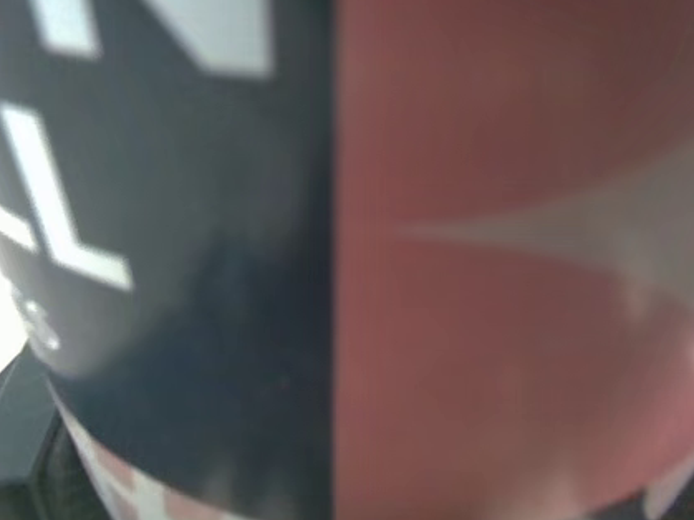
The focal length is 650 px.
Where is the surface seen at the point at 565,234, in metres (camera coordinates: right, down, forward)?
(0.013, -0.002, 0.041)

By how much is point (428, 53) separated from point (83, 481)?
53 mm

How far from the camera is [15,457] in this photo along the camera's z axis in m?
0.06

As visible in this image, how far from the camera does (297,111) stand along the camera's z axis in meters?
0.04

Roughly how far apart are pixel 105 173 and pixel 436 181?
0.02 m

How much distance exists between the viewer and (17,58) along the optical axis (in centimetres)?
3.8

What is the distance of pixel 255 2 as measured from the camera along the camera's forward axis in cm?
3.3

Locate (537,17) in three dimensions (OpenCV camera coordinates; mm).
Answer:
(10, -12, 34)

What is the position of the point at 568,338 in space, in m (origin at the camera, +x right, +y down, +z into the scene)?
(0.015, 0.005, 0.045)

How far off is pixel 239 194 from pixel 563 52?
0.02m

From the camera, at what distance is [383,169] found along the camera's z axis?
0.04 metres

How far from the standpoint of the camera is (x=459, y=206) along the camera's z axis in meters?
0.04

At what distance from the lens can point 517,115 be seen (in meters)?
0.04

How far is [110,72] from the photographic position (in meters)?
0.04

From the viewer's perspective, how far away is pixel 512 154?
0.04 metres

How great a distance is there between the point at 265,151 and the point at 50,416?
4.1 centimetres
